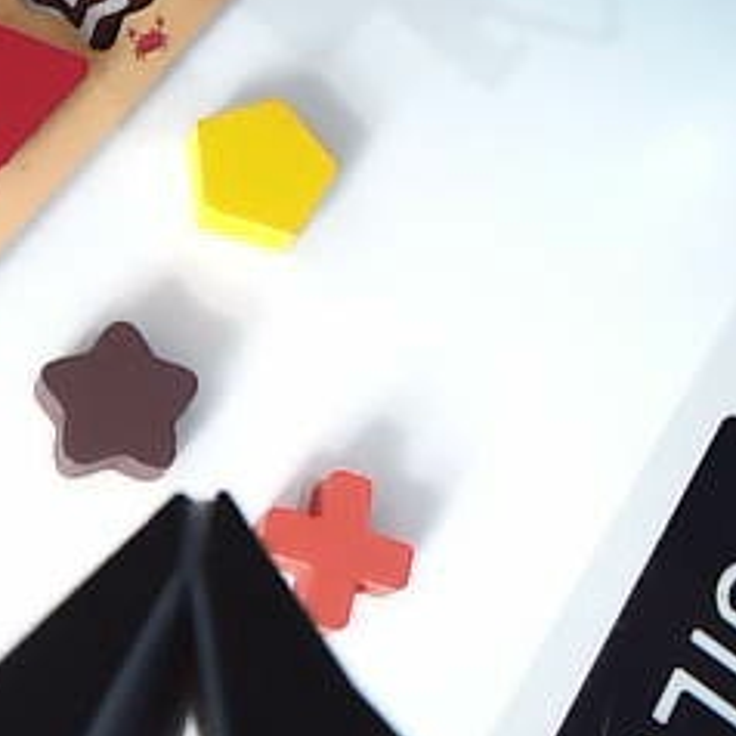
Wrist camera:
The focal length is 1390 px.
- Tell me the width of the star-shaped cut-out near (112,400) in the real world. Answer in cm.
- ~3 centimeters
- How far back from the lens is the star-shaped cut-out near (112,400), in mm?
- ~292 millimeters
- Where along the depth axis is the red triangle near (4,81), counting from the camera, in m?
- ~0.30 meters
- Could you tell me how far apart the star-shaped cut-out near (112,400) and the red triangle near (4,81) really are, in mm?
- ~72 millimeters
